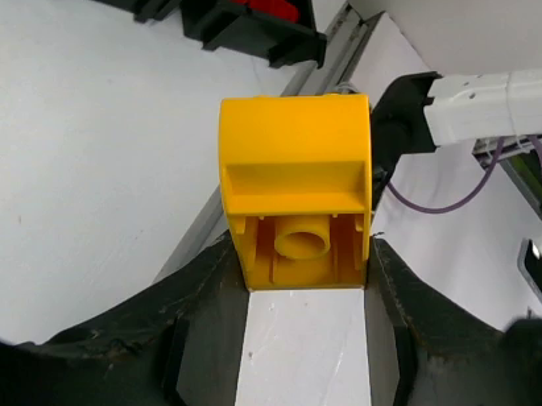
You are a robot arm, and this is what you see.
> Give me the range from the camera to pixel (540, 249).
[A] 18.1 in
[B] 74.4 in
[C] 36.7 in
C
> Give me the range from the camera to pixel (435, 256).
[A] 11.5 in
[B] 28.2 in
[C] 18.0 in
B
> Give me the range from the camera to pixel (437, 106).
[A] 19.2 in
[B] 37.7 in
A
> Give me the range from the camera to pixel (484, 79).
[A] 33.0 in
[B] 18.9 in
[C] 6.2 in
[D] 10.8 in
B
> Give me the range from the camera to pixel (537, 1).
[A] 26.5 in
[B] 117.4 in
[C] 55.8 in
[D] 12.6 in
A
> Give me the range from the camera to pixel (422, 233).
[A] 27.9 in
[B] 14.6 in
A
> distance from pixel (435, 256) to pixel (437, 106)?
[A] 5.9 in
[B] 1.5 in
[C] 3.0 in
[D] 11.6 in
D
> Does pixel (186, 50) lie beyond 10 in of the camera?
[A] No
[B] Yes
B
